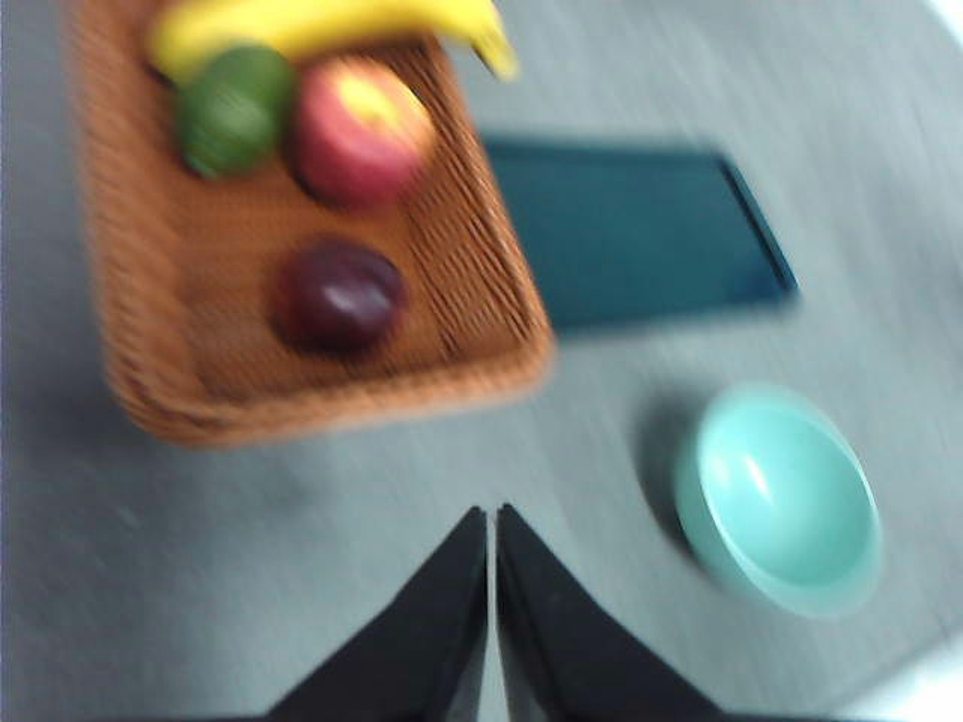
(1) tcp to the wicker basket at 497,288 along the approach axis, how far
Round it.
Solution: 25 centimeters
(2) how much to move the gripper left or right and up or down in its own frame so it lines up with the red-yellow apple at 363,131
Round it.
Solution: Left 7 centimeters; up 6 centimeters
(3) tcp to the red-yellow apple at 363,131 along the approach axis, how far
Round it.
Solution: 26 centimeters
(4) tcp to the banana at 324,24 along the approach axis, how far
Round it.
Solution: 32 centimeters
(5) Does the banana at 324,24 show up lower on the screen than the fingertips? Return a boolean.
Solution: False
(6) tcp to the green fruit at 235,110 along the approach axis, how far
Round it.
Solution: 26 centimeters
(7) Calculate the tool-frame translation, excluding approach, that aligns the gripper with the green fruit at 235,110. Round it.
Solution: Left 13 centimeters; up 7 centimeters
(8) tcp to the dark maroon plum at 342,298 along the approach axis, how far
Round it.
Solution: 20 centimeters
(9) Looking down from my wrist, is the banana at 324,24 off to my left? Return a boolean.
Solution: True
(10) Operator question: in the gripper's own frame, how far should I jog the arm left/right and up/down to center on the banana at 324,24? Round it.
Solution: Left 10 centimeters; up 11 centimeters
